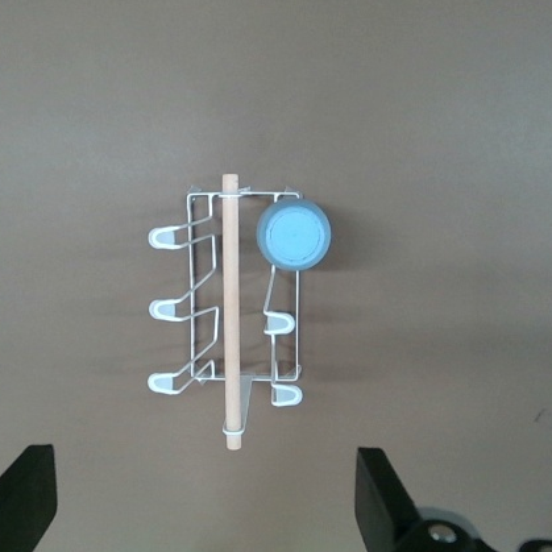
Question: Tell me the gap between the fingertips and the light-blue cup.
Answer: 0.31m.

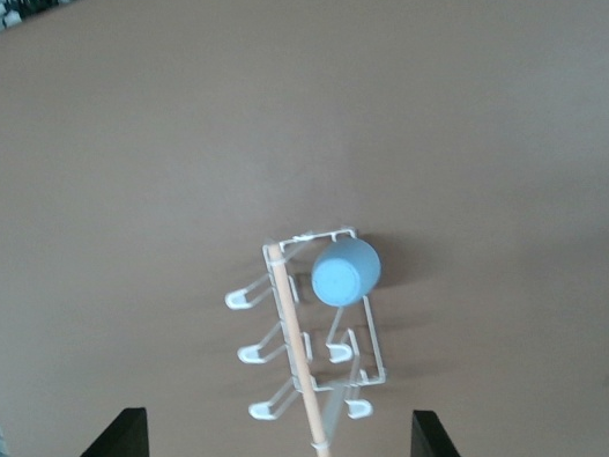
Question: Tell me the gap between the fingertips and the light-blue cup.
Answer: 0.32m.

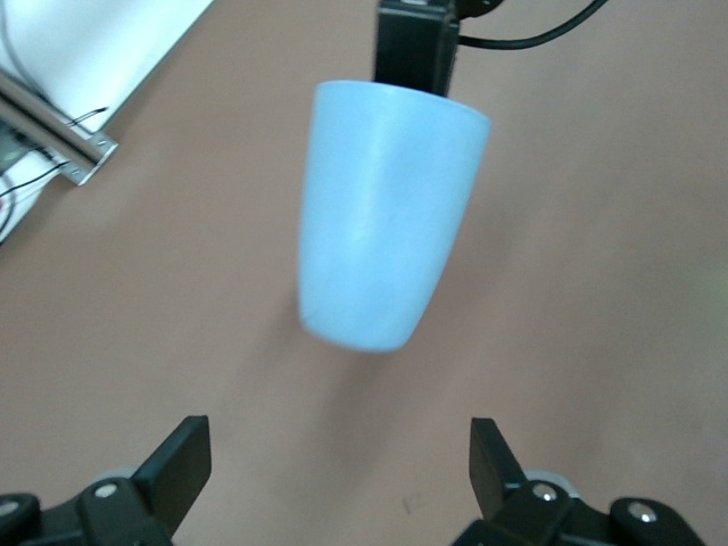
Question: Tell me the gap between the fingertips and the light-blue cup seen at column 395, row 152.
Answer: 0.12m.

